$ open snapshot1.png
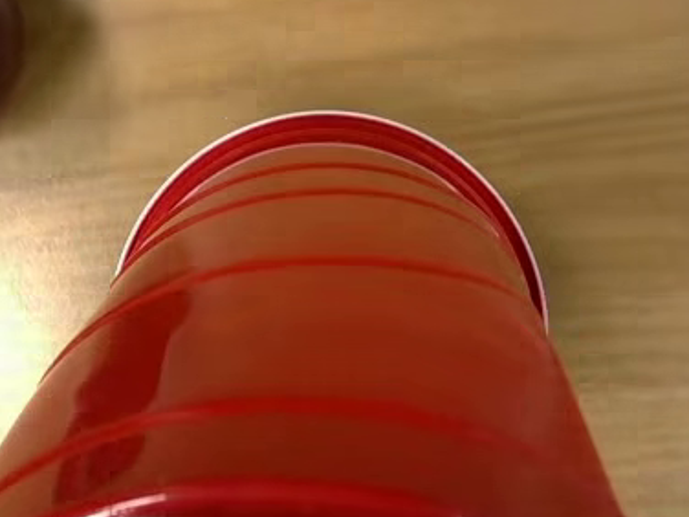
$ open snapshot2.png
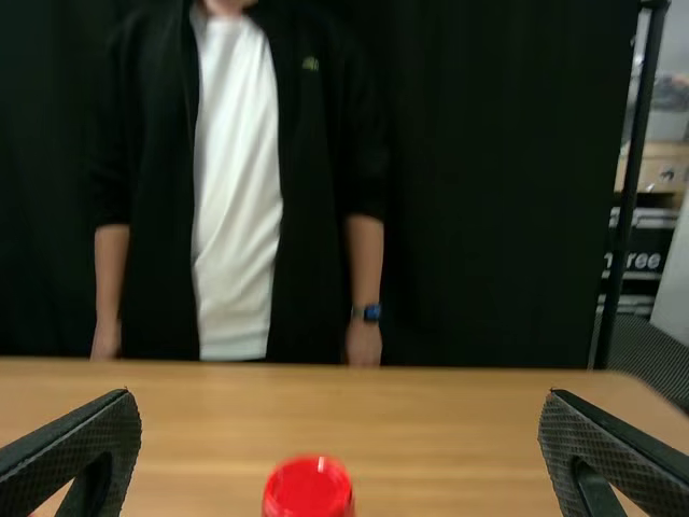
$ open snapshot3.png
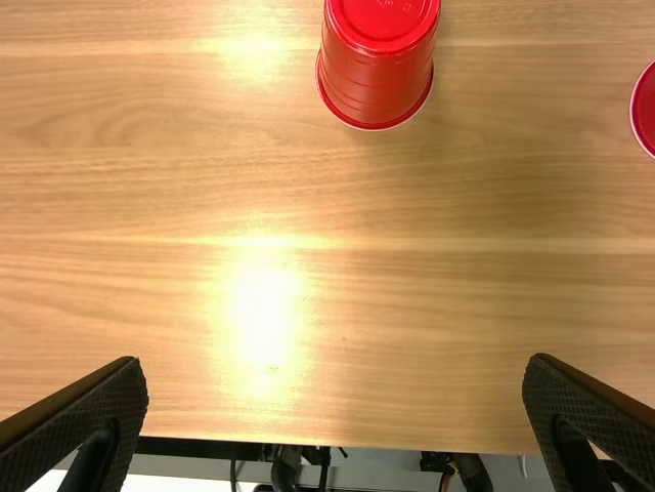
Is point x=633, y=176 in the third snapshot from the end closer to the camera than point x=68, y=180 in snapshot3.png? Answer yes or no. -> yes
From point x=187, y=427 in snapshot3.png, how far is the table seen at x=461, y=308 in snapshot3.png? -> around 263 mm
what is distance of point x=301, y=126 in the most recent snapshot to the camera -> around 333 mm
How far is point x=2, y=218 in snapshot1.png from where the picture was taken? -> around 175 mm
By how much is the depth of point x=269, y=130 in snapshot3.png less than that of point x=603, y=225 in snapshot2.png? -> 646 mm
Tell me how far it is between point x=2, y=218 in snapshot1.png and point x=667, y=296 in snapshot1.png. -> around 168 mm
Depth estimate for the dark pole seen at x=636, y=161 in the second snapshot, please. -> around 1038 mm
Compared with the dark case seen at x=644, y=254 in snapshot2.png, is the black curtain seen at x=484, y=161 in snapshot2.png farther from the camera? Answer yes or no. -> no
